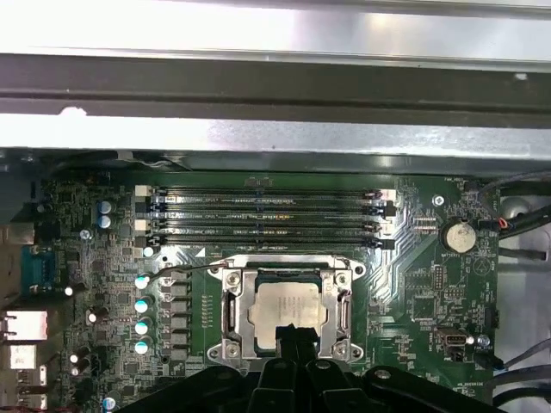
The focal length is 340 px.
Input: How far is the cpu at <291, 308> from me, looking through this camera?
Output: The depth is 0.219 m.
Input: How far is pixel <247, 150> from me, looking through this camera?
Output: The depth is 0.072 m.
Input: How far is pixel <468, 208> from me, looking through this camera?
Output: The depth is 0.232 m.
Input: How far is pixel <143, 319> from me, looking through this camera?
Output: The depth is 0.219 m.
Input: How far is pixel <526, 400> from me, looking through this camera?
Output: The depth is 0.251 m.
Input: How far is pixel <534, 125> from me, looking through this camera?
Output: The depth is 0.076 m.
